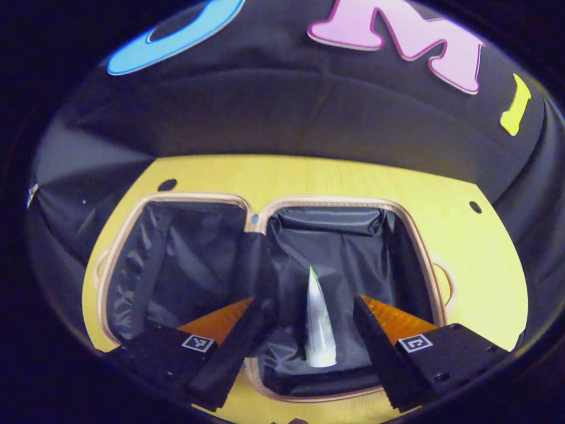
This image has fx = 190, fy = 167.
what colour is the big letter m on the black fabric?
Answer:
the m is pink.
Say the depth of the tan handle seen at (x=451, y=284). Report lengths in millimetres. Digits only.
Answer:
220
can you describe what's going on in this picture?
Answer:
a two-jawed gripper is reaching over an open case with a dark lining, and a whitish tube lies in the right half. the case sits on a light wooden surface, with black fabric behind it. some big colourful letters show along the top.
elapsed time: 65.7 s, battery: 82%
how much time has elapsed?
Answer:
65.7 s have elapsed.
Out of the point at (x=302, y=272) and the point at (x=225, y=274), which one is the farther away?
Answer:
point at (x=302, y=272)
I want to know how far the point at (x=266, y=80) is from the camera. Report lengths in millimetres. Digits only.
Answer:
242
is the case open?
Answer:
yes, it's open
Checking: how far is the point at (x=250, y=271) from my camera right now? Report lengths in millimetres. Digits only.
Answer:
201
